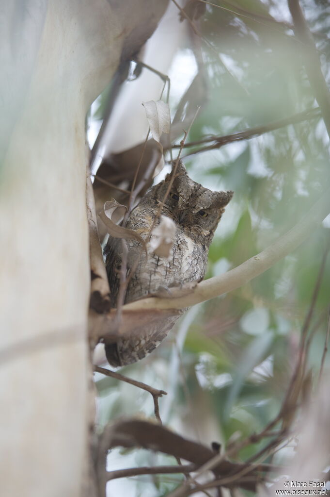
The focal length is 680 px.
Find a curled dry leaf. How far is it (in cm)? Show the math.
Pixel: (158, 124)
Opposite edges: (156, 175), (157, 102)
Size in pixels = √((157 − 156)² + (175 − 102)²) = 73 px
Actual size ≈ 6.5 cm
Distance from the camera = focal length × actual size / size in pixels = 680 × 6.5 / 73 = 60.5 cm
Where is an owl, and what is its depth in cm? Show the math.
Pixel: (158, 268)
Opposite edges: (116, 365), (193, 182)
Size in pixels = √((193 − 116)² + (365 − 182)²) = 199 px
Actual size ≈ 19.2 cm
Distance from the camera = focal length × actual size / size in pixels = 680 × 19.2 / 199 = 65.6 cm
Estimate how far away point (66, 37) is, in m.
0.582
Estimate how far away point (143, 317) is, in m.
0.528
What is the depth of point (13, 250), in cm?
46.5
